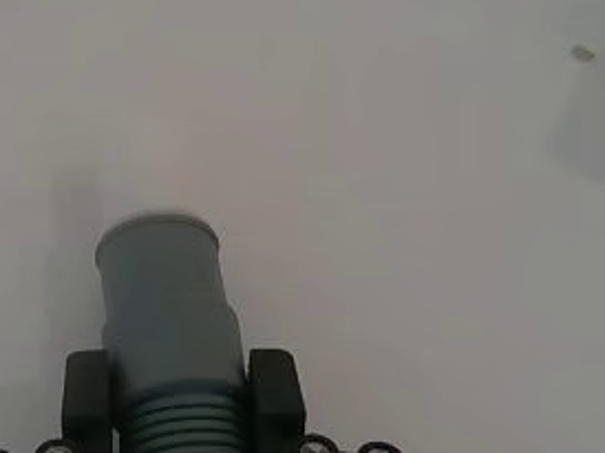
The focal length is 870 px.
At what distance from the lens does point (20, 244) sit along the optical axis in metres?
0.179

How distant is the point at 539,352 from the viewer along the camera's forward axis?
19.6 cm

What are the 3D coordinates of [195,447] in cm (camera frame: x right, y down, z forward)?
(-1.8, 3.8, 14.7)

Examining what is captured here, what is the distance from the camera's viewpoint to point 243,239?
7.61 inches

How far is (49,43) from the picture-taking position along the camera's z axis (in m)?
0.215

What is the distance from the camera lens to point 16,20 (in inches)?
8.52

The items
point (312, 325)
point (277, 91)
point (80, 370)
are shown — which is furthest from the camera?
point (277, 91)

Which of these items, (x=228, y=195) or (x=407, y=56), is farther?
(x=407, y=56)

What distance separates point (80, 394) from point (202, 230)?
0.149ft

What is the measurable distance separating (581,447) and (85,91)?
0.136m

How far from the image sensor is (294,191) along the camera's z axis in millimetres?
205

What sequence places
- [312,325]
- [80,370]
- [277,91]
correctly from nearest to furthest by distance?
[80,370], [312,325], [277,91]

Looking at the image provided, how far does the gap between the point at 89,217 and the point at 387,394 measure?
0.073 metres

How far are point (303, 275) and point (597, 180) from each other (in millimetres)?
85

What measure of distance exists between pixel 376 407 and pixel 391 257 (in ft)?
0.124

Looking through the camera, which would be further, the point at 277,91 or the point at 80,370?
the point at 277,91

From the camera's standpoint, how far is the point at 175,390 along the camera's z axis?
0.151m

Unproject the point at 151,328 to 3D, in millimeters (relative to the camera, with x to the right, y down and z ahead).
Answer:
(-28, 19, 158)

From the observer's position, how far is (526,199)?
0.726 feet

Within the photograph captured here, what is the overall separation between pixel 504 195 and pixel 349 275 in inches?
1.93

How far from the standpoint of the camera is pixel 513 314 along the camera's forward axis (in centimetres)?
20.0

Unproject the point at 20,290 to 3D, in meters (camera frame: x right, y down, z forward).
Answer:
(-0.058, 0.013, 0.172)
